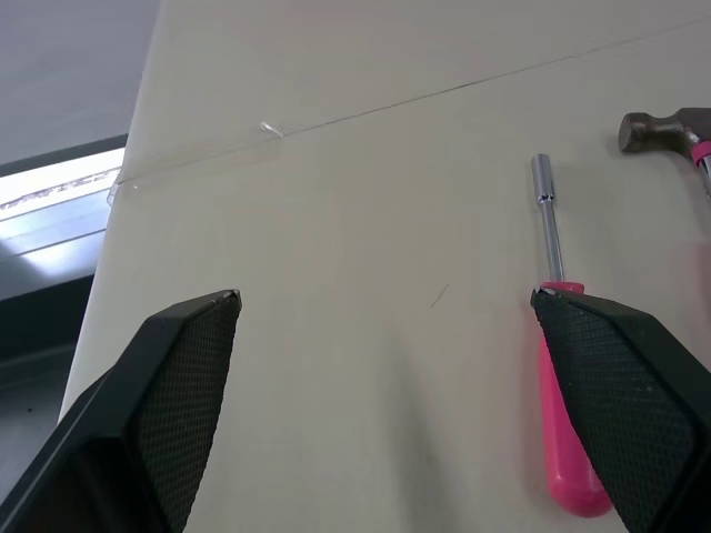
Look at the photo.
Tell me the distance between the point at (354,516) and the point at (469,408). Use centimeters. 6.0 cm
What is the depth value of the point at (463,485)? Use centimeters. 16.0 cm
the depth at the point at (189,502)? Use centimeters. 7.2 cm
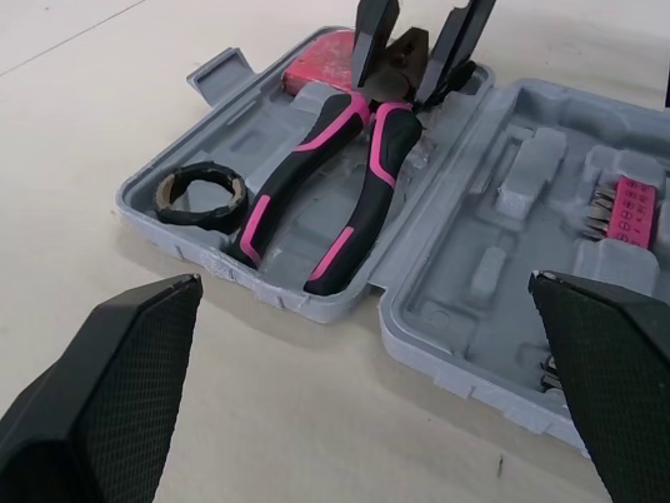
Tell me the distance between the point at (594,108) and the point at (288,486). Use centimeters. 25.0 cm
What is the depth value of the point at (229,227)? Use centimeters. 22.5 cm
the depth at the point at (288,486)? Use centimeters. 17.0 cm
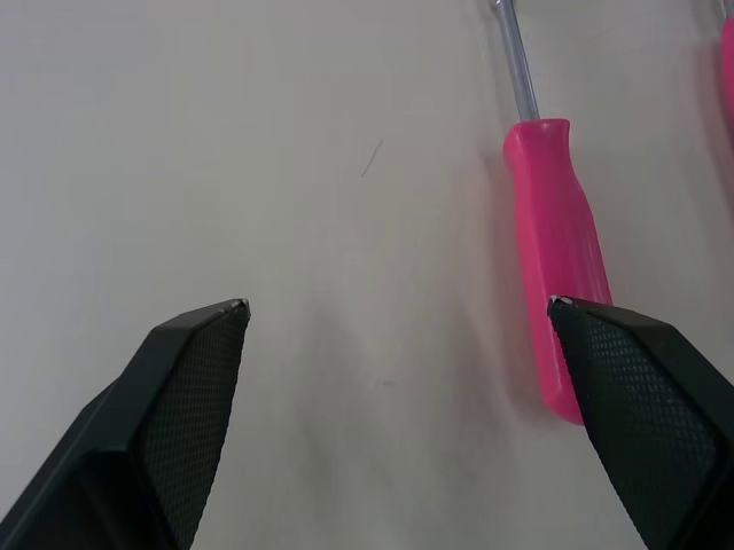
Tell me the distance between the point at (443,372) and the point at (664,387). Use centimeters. 7.6 cm
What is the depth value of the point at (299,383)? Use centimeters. 13.6 cm
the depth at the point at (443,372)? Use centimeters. 13.5 cm
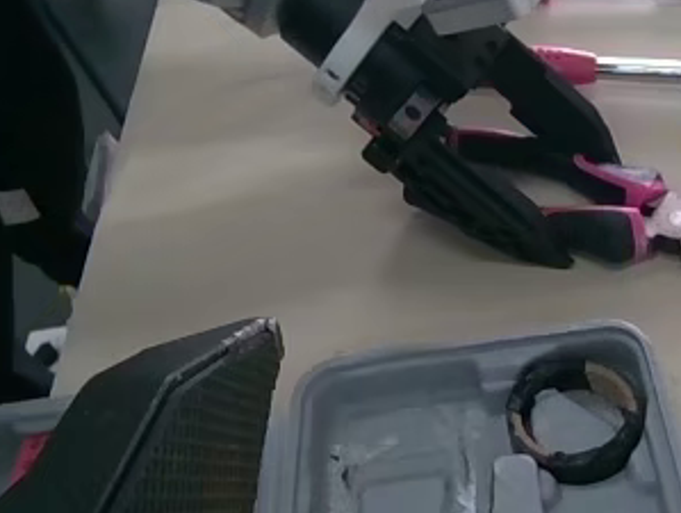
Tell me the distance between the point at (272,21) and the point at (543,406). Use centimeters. 17.6 cm
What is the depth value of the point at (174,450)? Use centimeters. 7.5 cm
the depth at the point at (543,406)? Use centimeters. 29.0 cm
